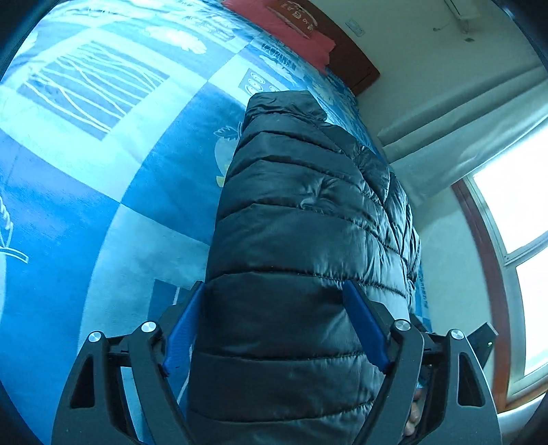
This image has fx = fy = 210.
what is distance of the spot at pixel x=167, y=325 to the camera
[m] Answer in a sentence. -> The camera is separated from the spot at pixel x=167, y=325 by 0.071 metres.
Can you tell how far the spot at pixel x=384, y=318 is from the camera in m? Answer in a sentence. -> Measured from the camera, the spot at pixel x=384, y=318 is 0.076 metres away.
Can you tell if the spot at pixel x=183, y=241 is more than 0.089 metres away from the camera? Reply YES or NO. -> YES
Distance of the spot at pixel x=431, y=113 from the lens in m? Answer in a sentence. -> Looking through the camera, the spot at pixel x=431, y=113 is about 0.693 metres away.
Which has more distance from the camera: the spot at pixel x=284, y=267 or the spot at pixel x=398, y=100? Answer in a sentence. -> Between the spot at pixel x=284, y=267 and the spot at pixel x=398, y=100, the one that lies farther from the camera is the spot at pixel x=398, y=100.
What is the distance between the camera and the spot at pixel x=259, y=368 in m? Answer in a sentence. -> The range from the camera to the spot at pixel x=259, y=368 is 0.084 metres.
What's the length of the vector from the spot at pixel x=284, y=267 to the spot at pixel x=431, y=113 in m? Answer in a sentence. -> Measured point to point, the spot at pixel x=284, y=267 and the spot at pixel x=431, y=113 are 1.127 metres apart.
